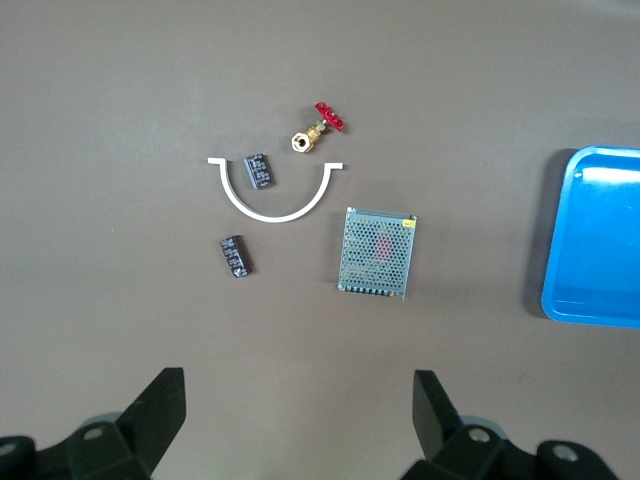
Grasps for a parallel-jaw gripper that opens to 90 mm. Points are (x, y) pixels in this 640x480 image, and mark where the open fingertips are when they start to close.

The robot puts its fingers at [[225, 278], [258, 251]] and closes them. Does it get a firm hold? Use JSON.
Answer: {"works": true}

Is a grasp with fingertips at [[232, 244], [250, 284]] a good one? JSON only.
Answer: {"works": false, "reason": "finger_hits_object"}

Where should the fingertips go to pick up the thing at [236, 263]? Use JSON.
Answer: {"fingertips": [[224, 260], [250, 250]]}

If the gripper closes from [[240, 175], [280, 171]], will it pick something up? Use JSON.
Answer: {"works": true}

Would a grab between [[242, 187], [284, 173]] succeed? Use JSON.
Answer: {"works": true}

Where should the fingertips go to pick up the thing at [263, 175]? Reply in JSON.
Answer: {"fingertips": [[245, 176], [274, 165]]}

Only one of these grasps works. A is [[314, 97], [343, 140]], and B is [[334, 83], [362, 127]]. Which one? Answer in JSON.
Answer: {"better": "A", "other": "misses"}

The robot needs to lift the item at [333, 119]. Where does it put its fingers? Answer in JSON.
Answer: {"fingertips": [[320, 128], [338, 109]]}

